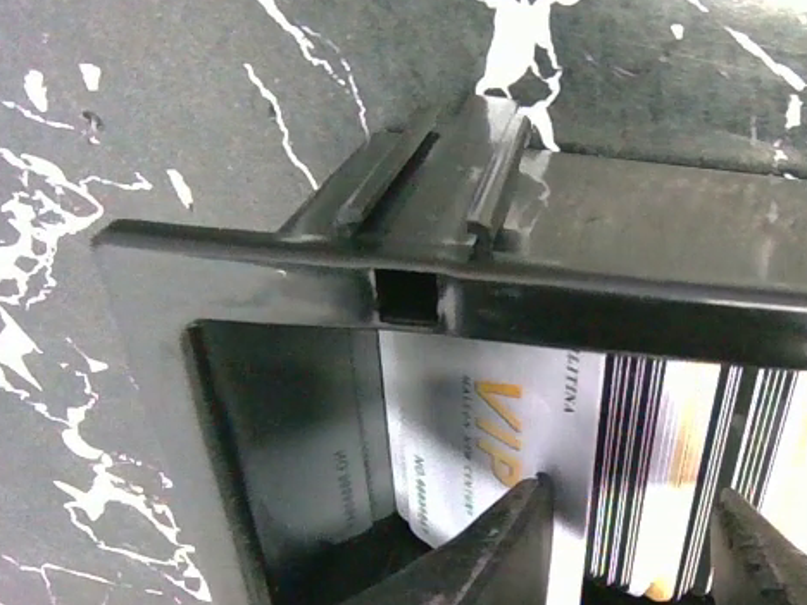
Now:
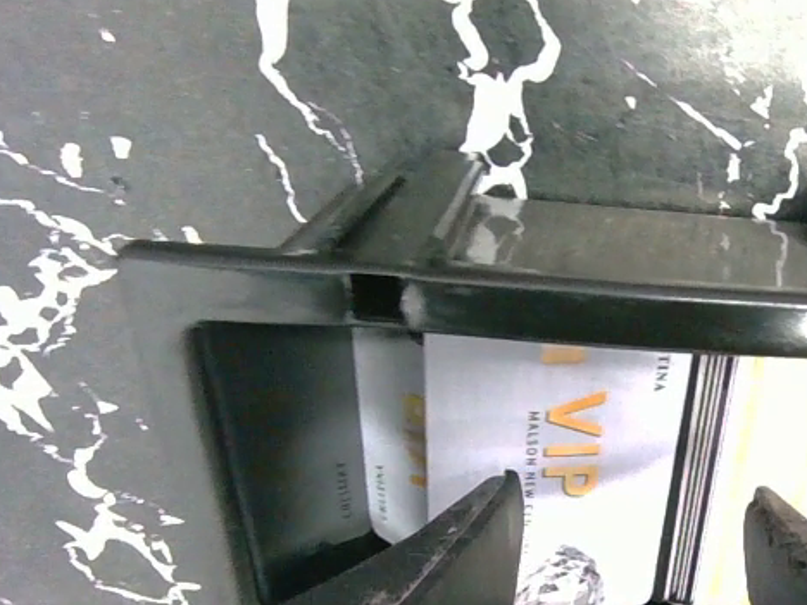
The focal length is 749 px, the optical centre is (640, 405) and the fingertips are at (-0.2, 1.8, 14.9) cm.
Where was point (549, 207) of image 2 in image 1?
[579, 163]
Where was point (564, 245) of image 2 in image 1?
[595, 215]
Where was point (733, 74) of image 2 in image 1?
out of view
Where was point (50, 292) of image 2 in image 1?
[26, 240]
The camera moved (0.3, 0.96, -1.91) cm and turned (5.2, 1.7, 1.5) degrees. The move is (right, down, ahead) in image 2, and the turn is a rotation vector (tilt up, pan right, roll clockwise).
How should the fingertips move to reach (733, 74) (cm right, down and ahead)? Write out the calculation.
In image 1: out of view, so can't triangulate
Depth by eye ≈ 16.3 cm
Right of the camera = (x − centre x) × depth / focal length = (733 − 640) × 16.3 / 749 = 2.0 cm
Down from the camera = (y − centre y) × depth / focal length = (74 − 405) × 16.3 / 749 = -7.2 cm
From the fingertips = (right, down, depth) − fingertips = (2.0, -7.2, 16.3) − (-0.2, 1.8, 14.9) = (2.2, -9.0, 1.4) cm
Would the fingertips close on that exact spot? no
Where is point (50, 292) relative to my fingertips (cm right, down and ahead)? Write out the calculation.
In image 1: (26, 240)
Lens distortion: small
With the camera's turn undone = (26, 240) rotated by (-5.2, -1.7, -1.5) degrees = (-6, 323)
Disparity in x = -6 − 50 = -56 px
Pixels from centre = -6 − 640 = -646 px
Depth = (focal length × move right − pixels from centre × move ahead) / disparity = (749 × 0.3 − (-646) × (-1.91)) / (-56) = (224.7 − 1233.86) / (-56) = -1009.16 / (-56) = 18.0 cm
Right of the camera ≈ -14.4 cm
Down from the camera ≈ -2.8 cm
From the fingertips = (right, down, depth) − fingertips = (-14.4, -2.8, 18.0) − (-0.2, 1.8, 14.9) = (-14.2, -4.6, 3.1) cm
Would the fingertips close on that exact spot? no
